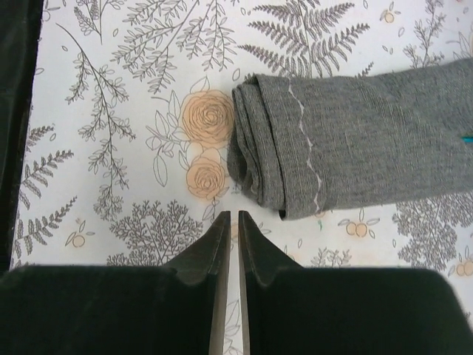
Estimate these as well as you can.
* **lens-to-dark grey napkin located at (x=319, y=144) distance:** 17.6 cm
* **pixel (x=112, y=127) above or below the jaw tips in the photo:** above
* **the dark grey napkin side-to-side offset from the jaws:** right: 5.2 cm
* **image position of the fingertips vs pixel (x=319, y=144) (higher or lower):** lower
